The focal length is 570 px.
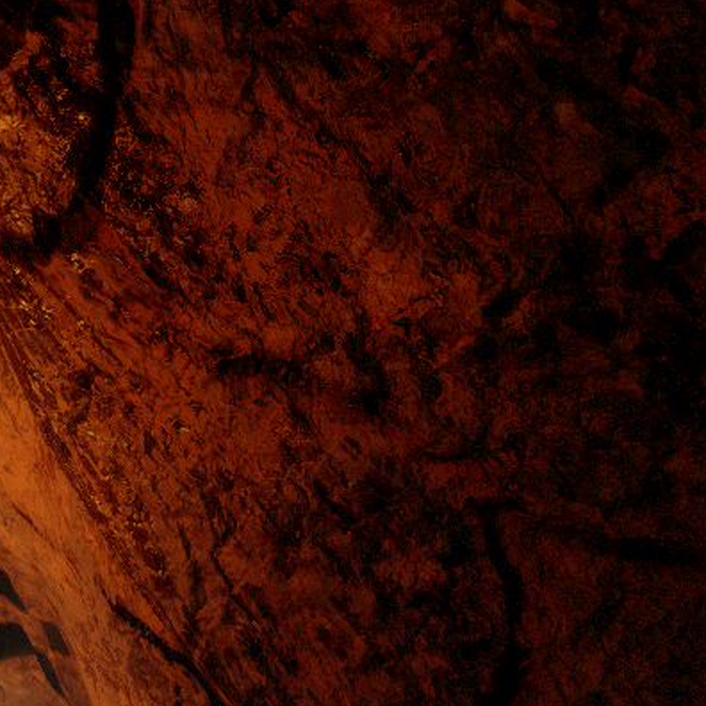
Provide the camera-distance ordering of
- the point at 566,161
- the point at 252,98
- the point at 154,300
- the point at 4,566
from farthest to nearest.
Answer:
1. the point at 4,566
2. the point at 154,300
3. the point at 252,98
4. the point at 566,161

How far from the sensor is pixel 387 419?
1.48 meters

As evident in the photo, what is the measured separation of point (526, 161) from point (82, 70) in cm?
104

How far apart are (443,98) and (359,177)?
0.73ft

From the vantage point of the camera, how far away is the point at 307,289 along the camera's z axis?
1361 mm

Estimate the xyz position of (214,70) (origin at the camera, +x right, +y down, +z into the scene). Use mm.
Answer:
(-299, -611, 1143)

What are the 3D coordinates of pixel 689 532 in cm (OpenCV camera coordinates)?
(75, 39, 141)

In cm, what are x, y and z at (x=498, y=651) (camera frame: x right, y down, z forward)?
(38, 79, 170)

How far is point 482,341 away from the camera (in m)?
1.23

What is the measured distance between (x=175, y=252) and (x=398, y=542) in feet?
3.28

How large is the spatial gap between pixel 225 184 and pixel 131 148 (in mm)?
267

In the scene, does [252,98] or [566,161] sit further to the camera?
[252,98]

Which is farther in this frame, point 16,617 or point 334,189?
point 16,617

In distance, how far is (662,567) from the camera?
4.89 ft

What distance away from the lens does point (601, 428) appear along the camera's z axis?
128 centimetres

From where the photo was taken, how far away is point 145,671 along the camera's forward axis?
2.49 meters

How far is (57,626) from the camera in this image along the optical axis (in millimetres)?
3601

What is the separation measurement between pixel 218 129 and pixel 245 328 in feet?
1.74

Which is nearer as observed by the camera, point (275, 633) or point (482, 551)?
point (482, 551)

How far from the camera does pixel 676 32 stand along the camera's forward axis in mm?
830

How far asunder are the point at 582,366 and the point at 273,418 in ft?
2.76

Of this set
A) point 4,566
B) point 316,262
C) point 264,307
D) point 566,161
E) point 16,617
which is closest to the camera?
point 566,161

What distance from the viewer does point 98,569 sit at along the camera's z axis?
2427mm
